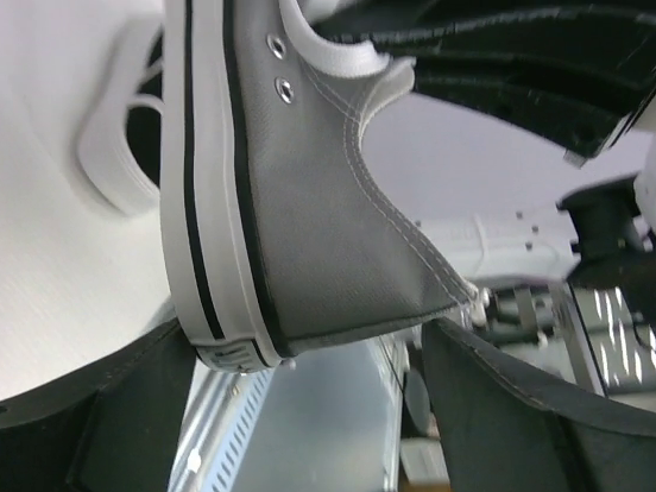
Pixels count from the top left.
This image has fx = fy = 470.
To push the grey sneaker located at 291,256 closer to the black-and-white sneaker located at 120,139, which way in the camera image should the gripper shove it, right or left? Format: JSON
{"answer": "left"}
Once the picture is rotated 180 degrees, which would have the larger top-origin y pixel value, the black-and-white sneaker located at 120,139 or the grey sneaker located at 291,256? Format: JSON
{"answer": "the black-and-white sneaker"}
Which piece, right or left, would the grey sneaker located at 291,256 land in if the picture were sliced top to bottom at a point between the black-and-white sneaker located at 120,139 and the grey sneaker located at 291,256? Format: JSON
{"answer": "right"}
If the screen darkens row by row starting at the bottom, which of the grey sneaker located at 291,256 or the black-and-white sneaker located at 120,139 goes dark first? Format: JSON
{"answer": "the grey sneaker"}
